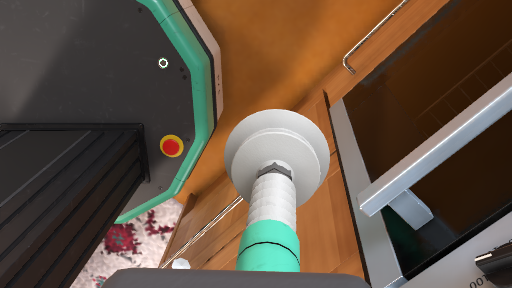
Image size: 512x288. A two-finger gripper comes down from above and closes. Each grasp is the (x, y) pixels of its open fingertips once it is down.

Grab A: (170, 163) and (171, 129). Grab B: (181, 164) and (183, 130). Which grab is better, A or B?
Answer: A

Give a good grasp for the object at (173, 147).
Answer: [[170, 157], [171, 135]]

